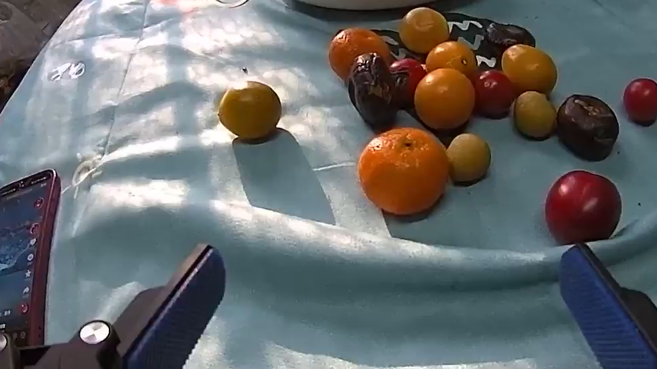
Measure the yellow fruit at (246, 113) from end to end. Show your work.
Real span: about 3.8 cm
Opposite edges: (232, 132), (269, 87)
Span in the image = sqrt((269 - 232)^2 + (132 - 87)^2) = 58 px
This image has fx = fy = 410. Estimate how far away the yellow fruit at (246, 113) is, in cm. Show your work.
Depth = focal length * real span / span in the image = 410 * 3.8 / 58 = 26.9 cm
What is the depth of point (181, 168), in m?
0.245
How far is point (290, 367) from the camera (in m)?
0.151
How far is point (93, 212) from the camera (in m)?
0.210
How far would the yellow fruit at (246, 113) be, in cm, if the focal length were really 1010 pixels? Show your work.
Depth = focal length * real span / span in the image = 1010 * 3.8 / 58 = 66.2 cm
